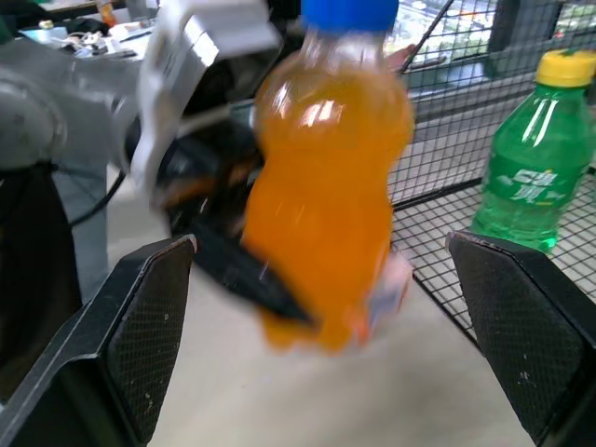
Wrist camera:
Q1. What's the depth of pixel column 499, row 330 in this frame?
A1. 7.8 centimetres

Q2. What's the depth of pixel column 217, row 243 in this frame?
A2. 14.2 centimetres

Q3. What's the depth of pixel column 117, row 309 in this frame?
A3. 6.2 centimetres

